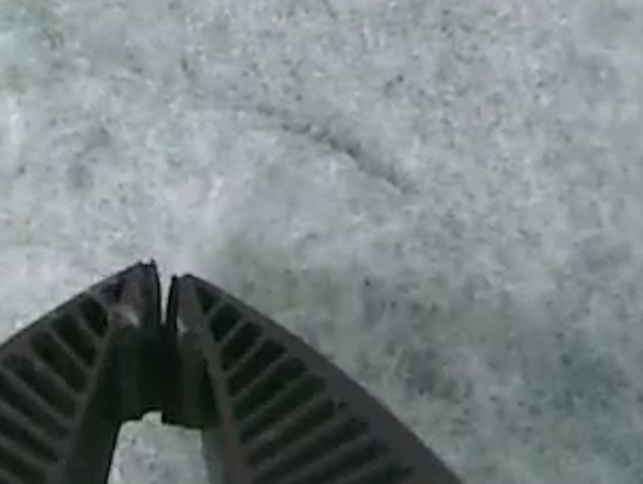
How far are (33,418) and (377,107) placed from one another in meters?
0.067

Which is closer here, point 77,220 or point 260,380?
point 260,380

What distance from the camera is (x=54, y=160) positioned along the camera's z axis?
0.140 metres

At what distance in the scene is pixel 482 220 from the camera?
0.454 feet

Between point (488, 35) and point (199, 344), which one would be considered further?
point (488, 35)

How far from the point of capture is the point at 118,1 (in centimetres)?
14.2

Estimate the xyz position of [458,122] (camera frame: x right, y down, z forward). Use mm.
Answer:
(19, -17, 140)

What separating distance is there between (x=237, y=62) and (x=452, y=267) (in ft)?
0.139

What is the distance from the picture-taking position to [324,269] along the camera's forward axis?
138 mm

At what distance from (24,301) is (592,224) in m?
0.080

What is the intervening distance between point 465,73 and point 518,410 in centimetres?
4.6

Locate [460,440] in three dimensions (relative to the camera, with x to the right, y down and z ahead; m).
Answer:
(0.018, 0.026, 0.136)

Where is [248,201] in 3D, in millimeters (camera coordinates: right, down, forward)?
(-10, -6, 139)

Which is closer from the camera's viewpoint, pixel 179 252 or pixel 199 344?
pixel 199 344

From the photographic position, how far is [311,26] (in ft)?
0.463

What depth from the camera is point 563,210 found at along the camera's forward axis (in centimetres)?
13.9

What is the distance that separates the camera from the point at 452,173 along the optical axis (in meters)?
0.139

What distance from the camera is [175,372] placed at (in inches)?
4.71

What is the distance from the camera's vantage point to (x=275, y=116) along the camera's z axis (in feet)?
0.459

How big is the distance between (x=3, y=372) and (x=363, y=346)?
52 millimetres
